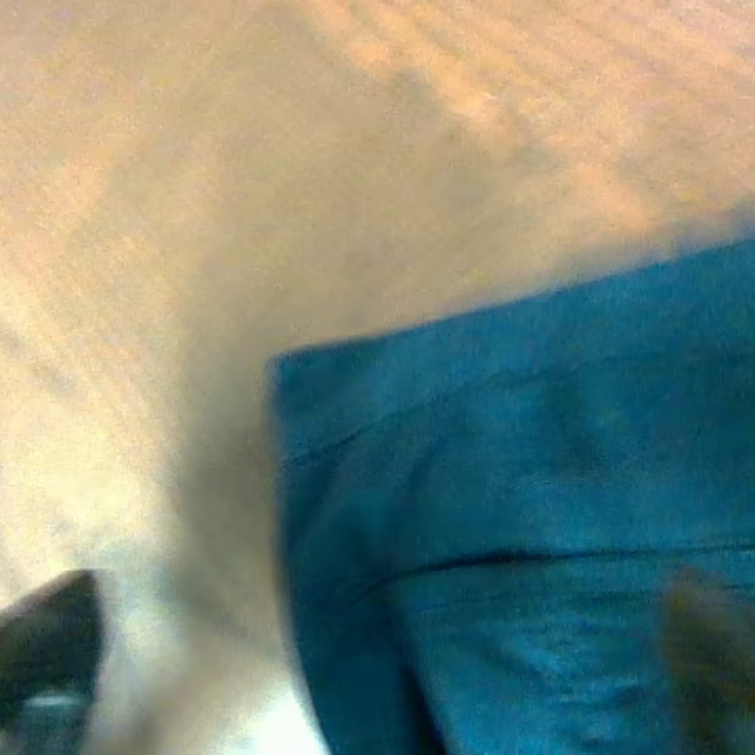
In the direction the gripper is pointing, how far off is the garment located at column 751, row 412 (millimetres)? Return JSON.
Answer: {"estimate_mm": 96}
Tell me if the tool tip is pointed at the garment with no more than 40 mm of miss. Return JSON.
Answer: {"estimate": false}
